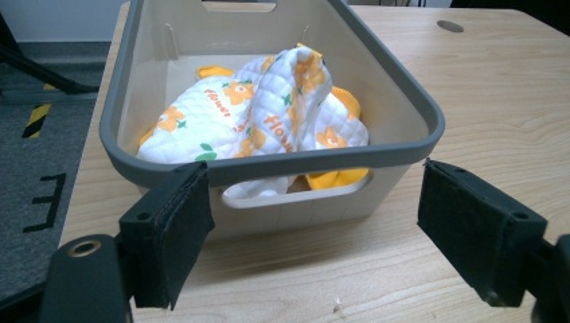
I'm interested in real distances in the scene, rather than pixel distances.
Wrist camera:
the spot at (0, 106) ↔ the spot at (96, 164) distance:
120.9 cm.
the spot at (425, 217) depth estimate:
9.6 cm.
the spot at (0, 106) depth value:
104.7 cm.
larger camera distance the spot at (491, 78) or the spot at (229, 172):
The spot at (491, 78).
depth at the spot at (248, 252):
20.1 cm.
